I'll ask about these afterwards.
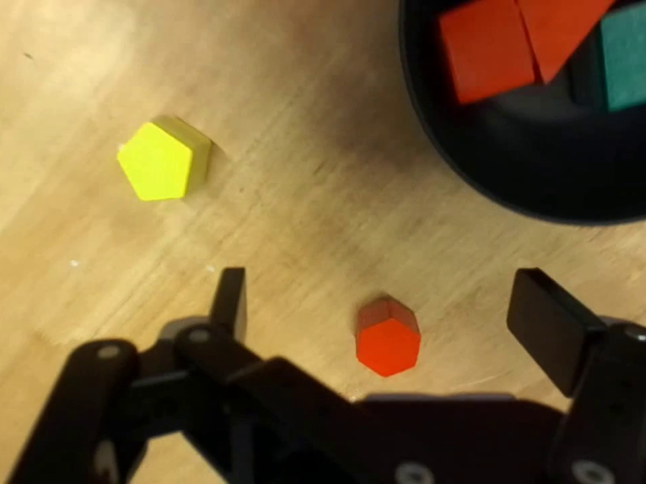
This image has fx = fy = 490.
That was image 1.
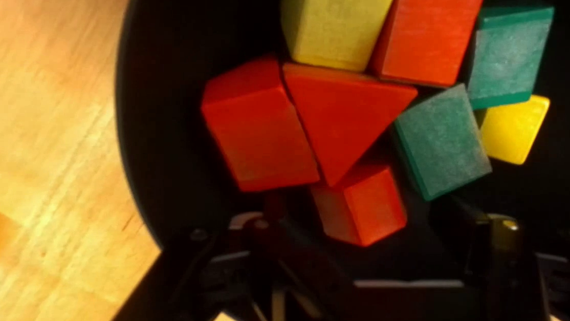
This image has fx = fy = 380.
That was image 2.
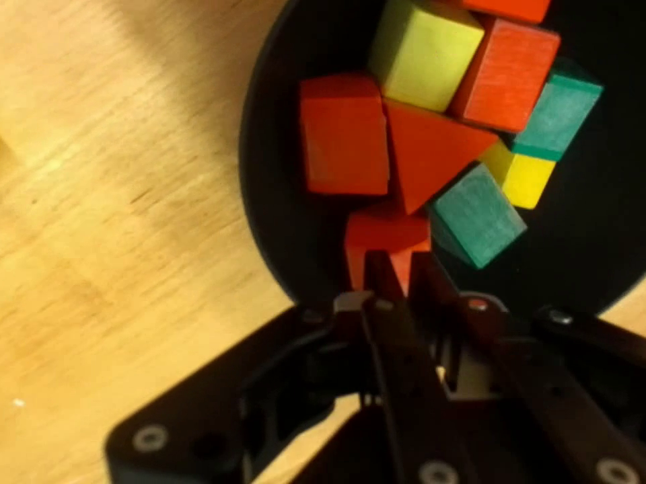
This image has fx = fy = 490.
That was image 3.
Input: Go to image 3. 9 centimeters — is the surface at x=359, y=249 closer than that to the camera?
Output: No.
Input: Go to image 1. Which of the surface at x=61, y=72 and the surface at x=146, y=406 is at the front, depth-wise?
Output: surface at x=146, y=406
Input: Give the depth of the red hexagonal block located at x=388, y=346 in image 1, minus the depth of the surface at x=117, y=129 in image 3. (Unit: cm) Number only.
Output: 6.7
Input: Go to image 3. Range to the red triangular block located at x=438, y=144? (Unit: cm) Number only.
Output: 18.3
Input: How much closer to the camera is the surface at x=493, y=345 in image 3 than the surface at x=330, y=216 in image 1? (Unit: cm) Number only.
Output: 19.2
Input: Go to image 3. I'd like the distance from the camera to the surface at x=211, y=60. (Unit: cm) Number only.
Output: 21.2
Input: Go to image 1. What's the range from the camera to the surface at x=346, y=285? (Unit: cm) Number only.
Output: 30.7
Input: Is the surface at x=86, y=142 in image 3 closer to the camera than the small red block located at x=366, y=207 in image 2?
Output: No.
